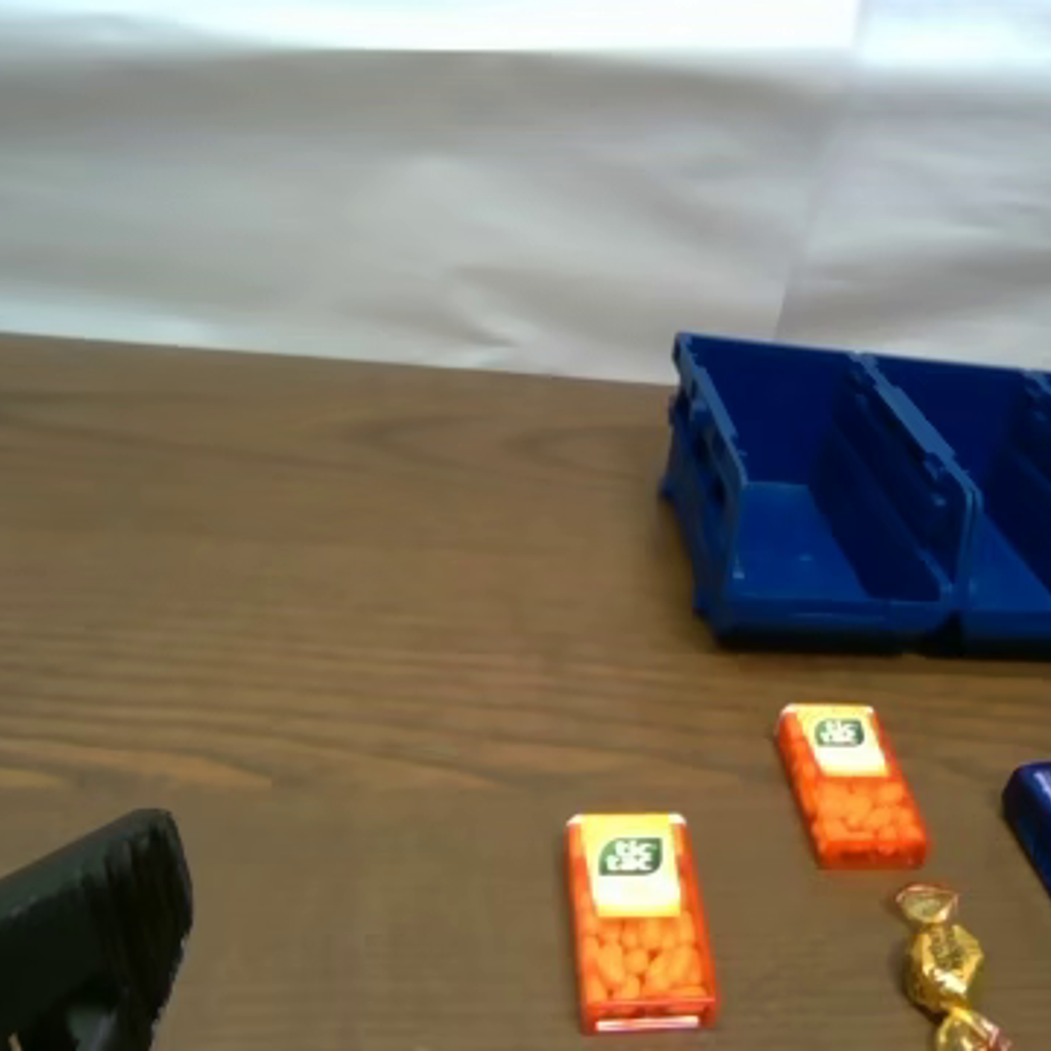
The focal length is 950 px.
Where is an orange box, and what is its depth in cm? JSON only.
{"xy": [856, 801], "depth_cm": 32.6}
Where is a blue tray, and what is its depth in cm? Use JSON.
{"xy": [932, 506], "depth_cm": 39.5}
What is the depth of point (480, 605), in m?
0.410
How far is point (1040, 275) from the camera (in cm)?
64.2
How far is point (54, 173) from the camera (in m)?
0.532
